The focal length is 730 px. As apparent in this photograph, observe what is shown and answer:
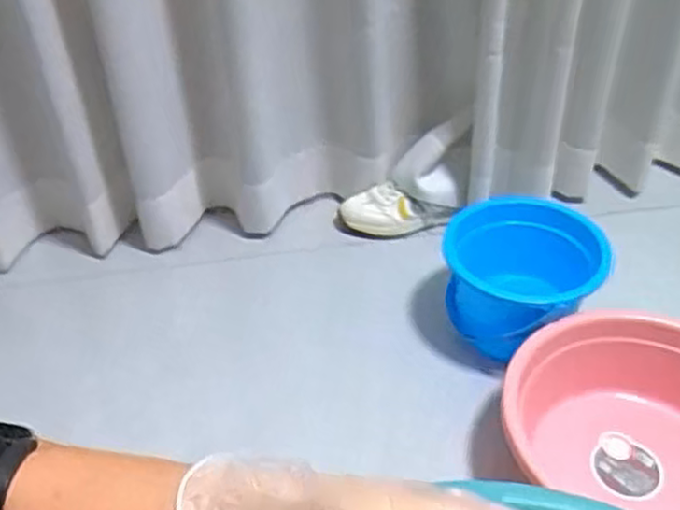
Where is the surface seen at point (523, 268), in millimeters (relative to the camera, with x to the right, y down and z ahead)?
(254, 19, 1003)

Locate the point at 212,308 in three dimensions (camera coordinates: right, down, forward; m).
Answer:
(-0.205, 0.086, 1.166)

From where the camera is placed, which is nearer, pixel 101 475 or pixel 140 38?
pixel 101 475

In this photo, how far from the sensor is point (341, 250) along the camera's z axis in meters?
1.18

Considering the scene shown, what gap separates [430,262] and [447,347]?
0.17m

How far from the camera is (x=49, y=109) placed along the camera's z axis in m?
1.05

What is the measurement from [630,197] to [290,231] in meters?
0.58

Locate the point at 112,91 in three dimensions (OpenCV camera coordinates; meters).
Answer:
(-0.339, -0.245, 1.082)

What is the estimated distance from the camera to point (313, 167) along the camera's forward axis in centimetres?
119.8

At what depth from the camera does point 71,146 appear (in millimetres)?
1078

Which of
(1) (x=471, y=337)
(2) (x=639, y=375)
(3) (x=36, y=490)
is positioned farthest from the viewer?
(1) (x=471, y=337)

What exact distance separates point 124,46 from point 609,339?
0.78 meters

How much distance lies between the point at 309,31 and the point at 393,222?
1.068 ft

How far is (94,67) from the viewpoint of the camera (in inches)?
41.41

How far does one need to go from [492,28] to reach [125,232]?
2.110ft

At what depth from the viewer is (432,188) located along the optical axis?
1160 millimetres

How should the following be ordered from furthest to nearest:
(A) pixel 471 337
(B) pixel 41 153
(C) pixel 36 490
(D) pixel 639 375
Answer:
(B) pixel 41 153
(A) pixel 471 337
(D) pixel 639 375
(C) pixel 36 490

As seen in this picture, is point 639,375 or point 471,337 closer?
point 639,375

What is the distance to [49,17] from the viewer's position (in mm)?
987

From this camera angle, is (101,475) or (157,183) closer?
(101,475)

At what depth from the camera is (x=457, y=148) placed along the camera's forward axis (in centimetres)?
114.2

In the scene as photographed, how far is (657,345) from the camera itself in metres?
0.86

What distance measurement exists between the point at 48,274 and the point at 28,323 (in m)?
0.08
